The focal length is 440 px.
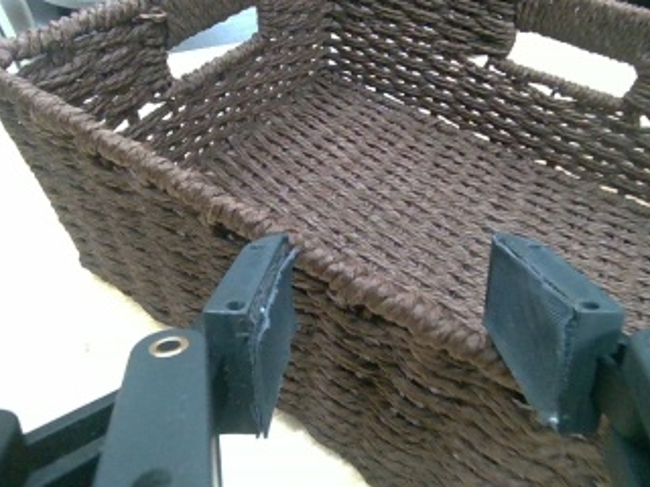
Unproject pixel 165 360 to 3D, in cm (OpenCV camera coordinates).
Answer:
(-2.3, 1.7, 6.5)

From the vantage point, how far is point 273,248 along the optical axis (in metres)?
0.095

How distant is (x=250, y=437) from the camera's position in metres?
0.198

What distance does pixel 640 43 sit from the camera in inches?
10.26

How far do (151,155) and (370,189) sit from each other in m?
0.169

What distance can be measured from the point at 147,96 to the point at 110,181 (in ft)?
0.342

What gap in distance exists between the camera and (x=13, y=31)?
3.851 feet

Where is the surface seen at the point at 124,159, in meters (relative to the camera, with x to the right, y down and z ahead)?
(-0.067, -0.028, 0.149)

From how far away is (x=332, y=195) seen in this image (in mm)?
286

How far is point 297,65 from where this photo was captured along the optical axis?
1.134ft

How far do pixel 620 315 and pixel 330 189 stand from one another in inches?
9.12

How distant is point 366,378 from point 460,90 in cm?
25.5

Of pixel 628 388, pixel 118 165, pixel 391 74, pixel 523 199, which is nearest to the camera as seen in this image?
pixel 628 388

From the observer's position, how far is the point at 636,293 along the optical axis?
243 millimetres

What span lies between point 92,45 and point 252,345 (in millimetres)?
217

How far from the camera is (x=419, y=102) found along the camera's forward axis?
13.58 inches

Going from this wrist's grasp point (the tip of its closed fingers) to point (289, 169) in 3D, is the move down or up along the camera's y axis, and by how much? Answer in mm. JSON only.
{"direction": "up", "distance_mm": 57}

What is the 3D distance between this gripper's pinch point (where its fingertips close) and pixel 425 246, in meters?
0.156

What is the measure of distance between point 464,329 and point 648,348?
0.117 ft

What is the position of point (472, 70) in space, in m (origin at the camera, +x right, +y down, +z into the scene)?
(0.108, -0.127, 0.316)

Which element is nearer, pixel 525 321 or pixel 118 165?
pixel 525 321

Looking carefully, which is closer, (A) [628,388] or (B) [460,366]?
(A) [628,388]

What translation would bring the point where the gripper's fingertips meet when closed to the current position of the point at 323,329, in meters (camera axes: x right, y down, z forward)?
(-0.015, 0.021, 0.026)

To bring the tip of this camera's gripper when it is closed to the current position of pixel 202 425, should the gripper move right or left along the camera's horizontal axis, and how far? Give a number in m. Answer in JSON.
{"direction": "left", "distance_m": 0.030}

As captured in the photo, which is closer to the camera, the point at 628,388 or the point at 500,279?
the point at 628,388

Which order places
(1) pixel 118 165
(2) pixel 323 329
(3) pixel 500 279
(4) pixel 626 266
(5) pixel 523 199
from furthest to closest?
(5) pixel 523 199
(4) pixel 626 266
(1) pixel 118 165
(2) pixel 323 329
(3) pixel 500 279

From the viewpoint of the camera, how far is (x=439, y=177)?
0.300m
